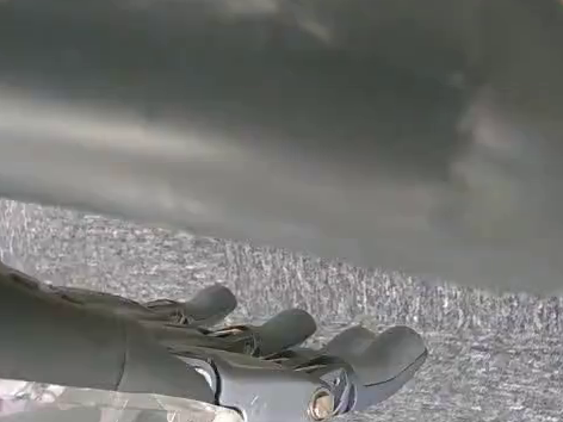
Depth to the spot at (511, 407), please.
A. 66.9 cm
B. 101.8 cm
A. 66.9 cm
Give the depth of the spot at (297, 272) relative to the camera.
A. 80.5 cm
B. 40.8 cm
A. 80.5 cm
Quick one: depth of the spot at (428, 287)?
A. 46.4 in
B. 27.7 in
B. 27.7 in
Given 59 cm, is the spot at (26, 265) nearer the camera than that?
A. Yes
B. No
B. No
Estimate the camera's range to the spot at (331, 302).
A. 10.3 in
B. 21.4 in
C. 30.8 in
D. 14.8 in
C. 30.8 in
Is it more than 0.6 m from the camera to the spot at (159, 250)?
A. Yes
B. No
A. Yes
